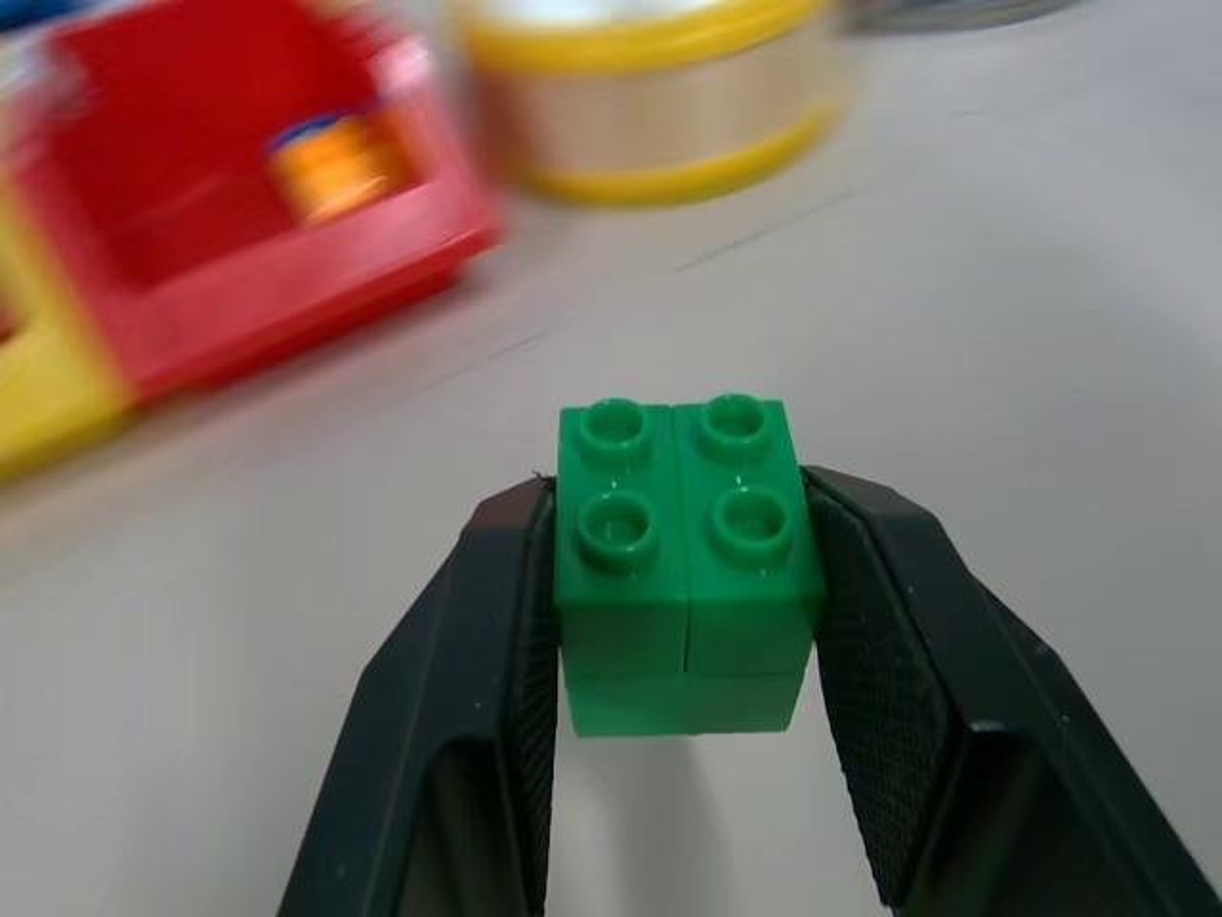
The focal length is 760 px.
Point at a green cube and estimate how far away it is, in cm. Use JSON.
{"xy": [621, 554], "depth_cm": 8.1}
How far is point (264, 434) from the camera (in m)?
0.251
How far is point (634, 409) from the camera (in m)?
0.096
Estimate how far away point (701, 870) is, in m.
0.136
